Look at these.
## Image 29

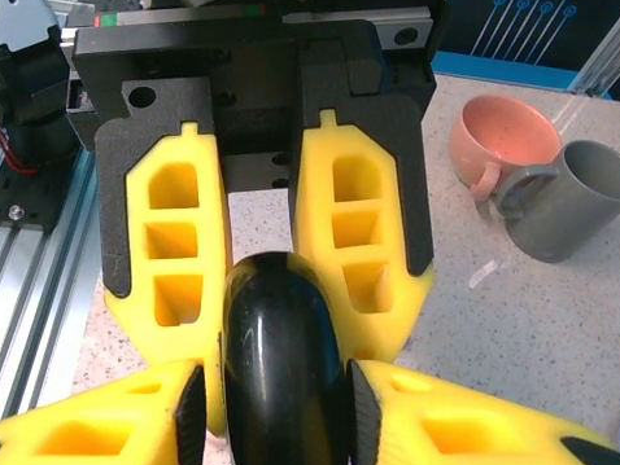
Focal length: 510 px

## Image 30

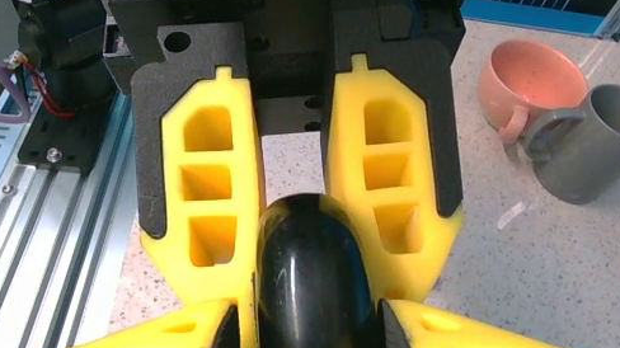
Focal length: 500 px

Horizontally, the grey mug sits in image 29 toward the right.
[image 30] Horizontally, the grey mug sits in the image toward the right.
